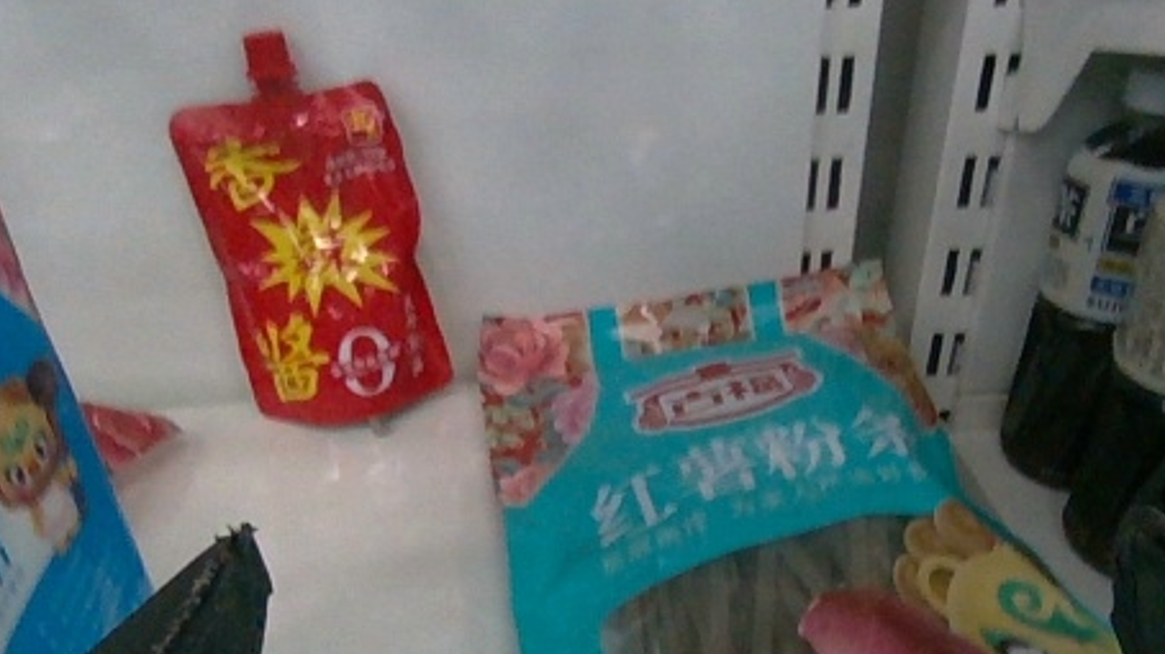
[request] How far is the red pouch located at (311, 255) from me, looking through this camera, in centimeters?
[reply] Roughly 45.2cm from the viewpoint.
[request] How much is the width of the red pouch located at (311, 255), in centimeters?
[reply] roughly 9.0cm
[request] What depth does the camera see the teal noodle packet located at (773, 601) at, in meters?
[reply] Depth: 0.321m.
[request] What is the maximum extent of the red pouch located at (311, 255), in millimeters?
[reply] I'd guess 173mm.
